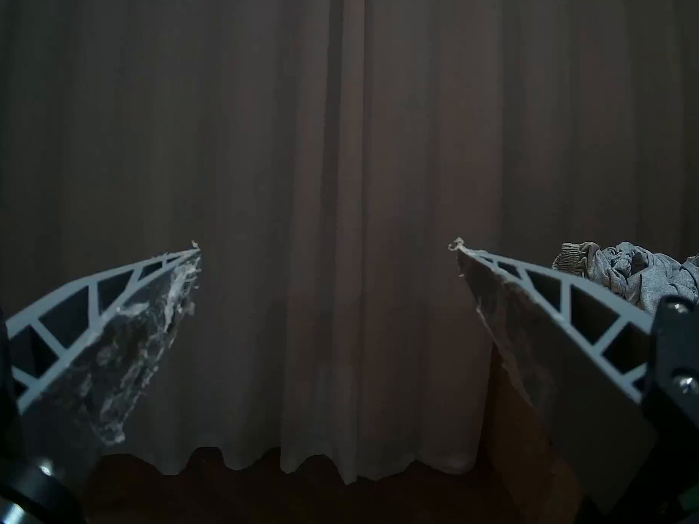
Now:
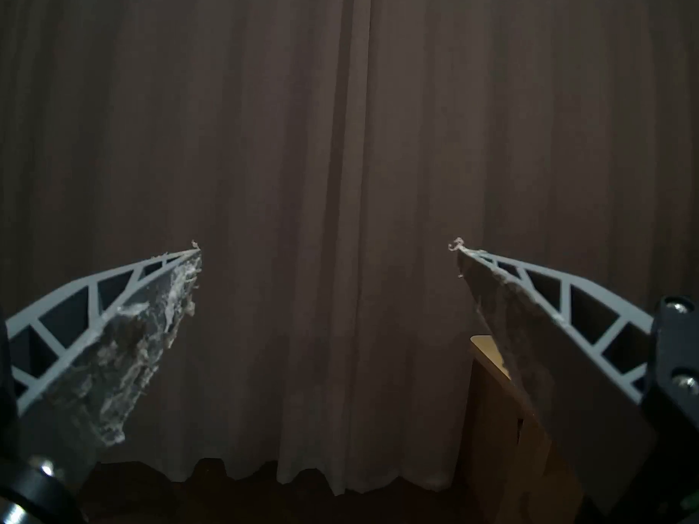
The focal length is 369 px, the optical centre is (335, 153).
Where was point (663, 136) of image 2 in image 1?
[686, 80]
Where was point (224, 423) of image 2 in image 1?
[220, 409]
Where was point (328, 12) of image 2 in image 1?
out of view
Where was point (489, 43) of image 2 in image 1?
out of view
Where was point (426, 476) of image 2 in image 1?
[446, 459]
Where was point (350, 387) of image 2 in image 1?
[358, 364]
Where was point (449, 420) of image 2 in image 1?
[469, 397]
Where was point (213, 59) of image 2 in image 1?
[190, 3]
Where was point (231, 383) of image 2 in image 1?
[226, 364]
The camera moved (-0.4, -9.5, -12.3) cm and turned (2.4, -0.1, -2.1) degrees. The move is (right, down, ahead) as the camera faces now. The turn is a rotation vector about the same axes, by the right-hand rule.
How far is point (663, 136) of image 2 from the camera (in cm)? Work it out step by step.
Same point in image 1: (686, 80)
Lens distortion: too large to triangulate
Depth by eye ~ 116.2 cm
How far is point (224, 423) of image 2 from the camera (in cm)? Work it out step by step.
Same point in image 1: (220, 409)
Lens distortion: too large to triangulate
Depth by eye ~ 105.4 cm
